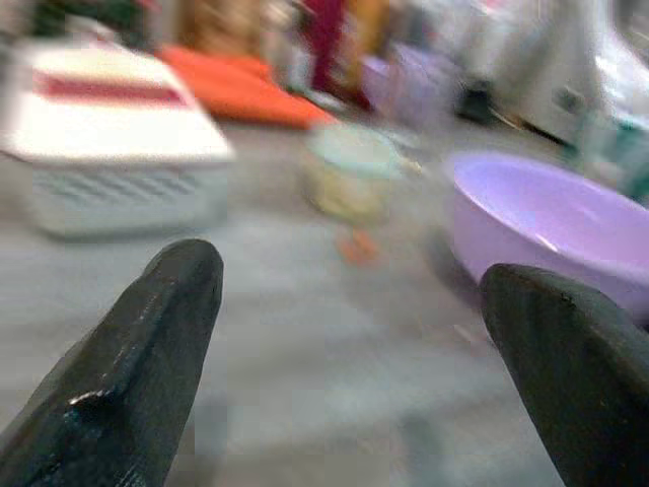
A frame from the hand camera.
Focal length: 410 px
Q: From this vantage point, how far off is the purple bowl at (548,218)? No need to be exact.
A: Close to 0.30 meters.
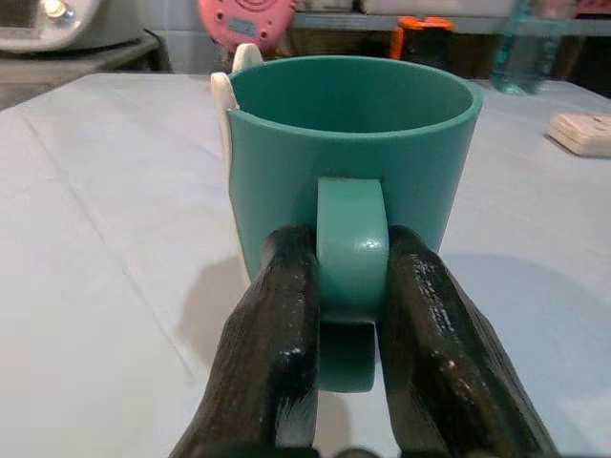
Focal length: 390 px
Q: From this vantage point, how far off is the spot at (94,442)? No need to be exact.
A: Close to 0.13 meters.
